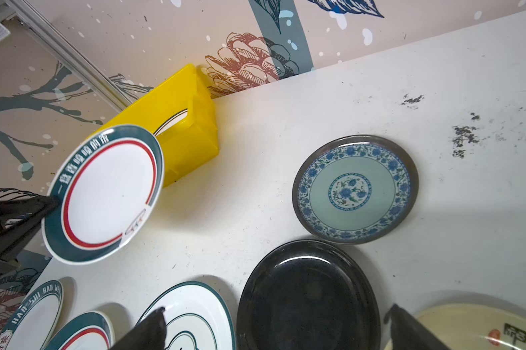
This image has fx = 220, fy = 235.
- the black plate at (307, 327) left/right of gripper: Right.
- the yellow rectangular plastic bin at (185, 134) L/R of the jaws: Left.
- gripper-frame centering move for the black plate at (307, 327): 1.2 in right, then 5.3 in down.
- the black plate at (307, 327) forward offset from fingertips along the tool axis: 3.5 in.
